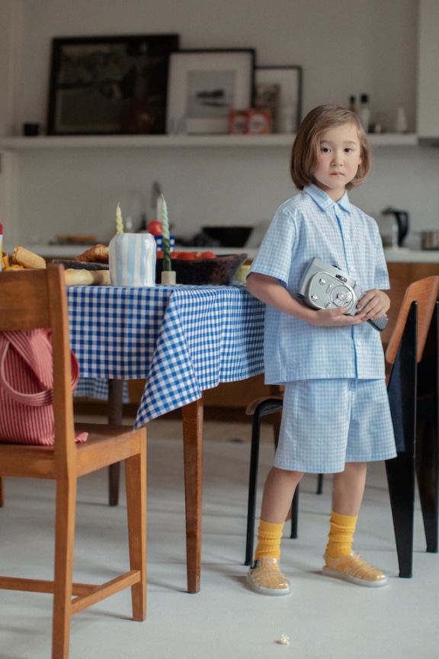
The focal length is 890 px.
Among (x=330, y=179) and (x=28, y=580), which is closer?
(x=28, y=580)

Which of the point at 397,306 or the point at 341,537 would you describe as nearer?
the point at 341,537

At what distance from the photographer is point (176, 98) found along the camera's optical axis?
4896 millimetres

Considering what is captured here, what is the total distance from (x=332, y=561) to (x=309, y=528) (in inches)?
16.8

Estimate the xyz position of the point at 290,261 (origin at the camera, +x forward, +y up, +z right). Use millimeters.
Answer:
(1955, 151, 157)

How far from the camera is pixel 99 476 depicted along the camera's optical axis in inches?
128

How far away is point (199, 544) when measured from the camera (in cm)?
195

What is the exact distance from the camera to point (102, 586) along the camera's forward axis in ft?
5.43

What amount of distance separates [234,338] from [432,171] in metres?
3.09

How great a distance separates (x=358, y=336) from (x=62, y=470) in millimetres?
780

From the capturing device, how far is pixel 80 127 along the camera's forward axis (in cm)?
503

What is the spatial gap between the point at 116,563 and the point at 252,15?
3.57m

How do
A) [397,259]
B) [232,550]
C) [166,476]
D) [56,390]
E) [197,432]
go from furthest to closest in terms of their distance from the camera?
[397,259]
[166,476]
[232,550]
[197,432]
[56,390]

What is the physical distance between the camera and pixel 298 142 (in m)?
2.02

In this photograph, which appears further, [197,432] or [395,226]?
[395,226]

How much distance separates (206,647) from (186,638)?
2.3 inches

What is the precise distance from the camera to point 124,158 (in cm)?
506

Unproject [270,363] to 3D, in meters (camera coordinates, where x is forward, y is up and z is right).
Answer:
(1.97, -0.08, 0.11)

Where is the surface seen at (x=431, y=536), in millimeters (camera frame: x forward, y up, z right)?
(2304, -539, 553)

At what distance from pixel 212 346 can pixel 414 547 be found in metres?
0.92

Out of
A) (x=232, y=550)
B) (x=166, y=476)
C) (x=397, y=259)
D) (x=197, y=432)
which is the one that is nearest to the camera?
(x=197, y=432)

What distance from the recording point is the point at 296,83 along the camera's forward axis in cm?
480

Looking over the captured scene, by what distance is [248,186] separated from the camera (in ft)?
16.2
